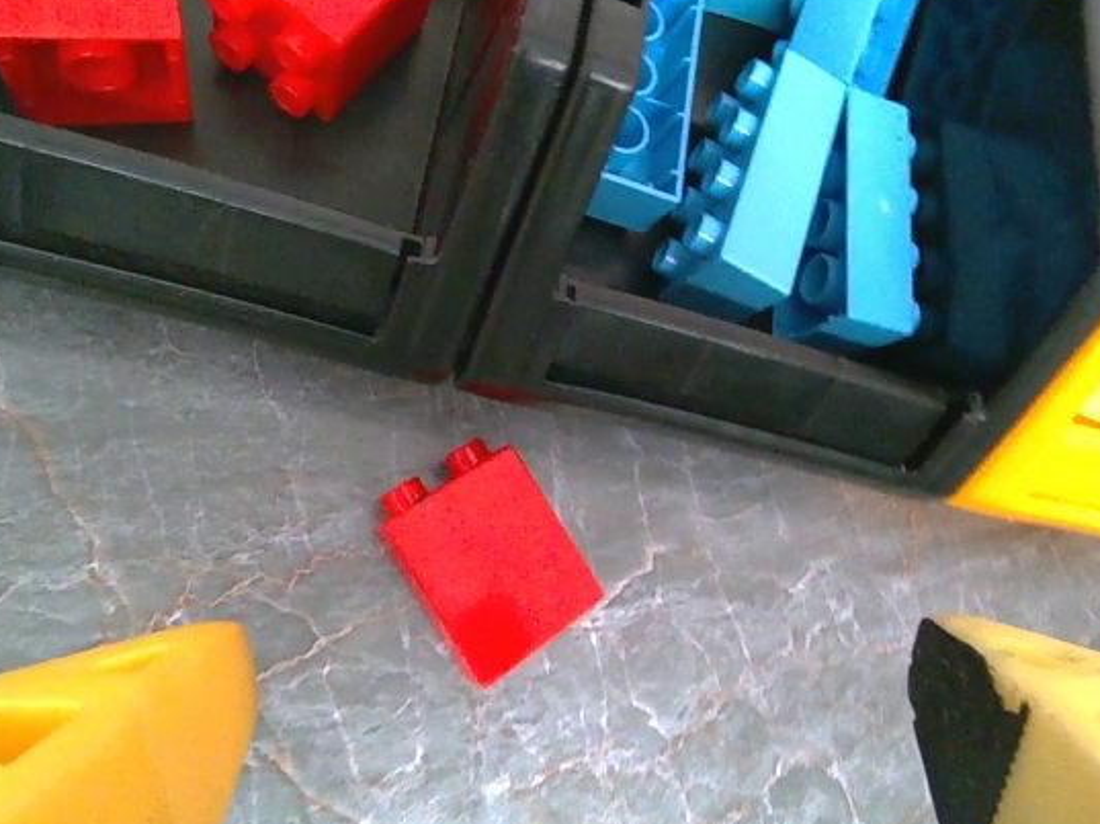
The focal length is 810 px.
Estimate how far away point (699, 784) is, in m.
0.182
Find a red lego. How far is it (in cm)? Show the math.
Pixel: (490, 558)
Opposite edges: (444, 486), (544, 644)
Size in the image = √((544 - 444)² + (644 - 486)²) = 187 px
Physical size ≈ 3.8 cm
Distance = focal length × physical size / size in the image = 810 × 3.8 / 187 = 16.5 cm
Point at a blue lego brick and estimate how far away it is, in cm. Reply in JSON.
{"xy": [855, 13], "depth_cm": 20.3}
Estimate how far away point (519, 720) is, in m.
0.172
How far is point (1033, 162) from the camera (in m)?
0.178
